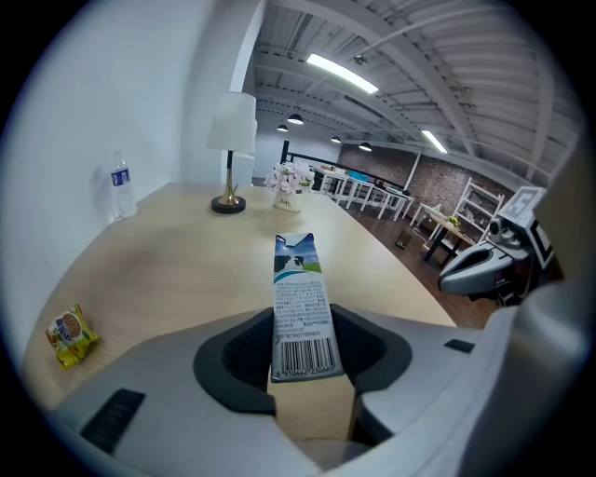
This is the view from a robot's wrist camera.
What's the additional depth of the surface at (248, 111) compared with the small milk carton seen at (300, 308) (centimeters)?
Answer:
Something like 22.3cm.
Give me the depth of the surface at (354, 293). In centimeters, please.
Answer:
Its depth is about 28.9cm.
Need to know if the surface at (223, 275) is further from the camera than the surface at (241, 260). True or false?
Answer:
false
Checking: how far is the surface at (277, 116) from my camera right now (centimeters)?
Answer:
Looks like 475.6cm.
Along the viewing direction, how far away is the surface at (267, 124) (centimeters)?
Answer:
Roughly 482.0cm.
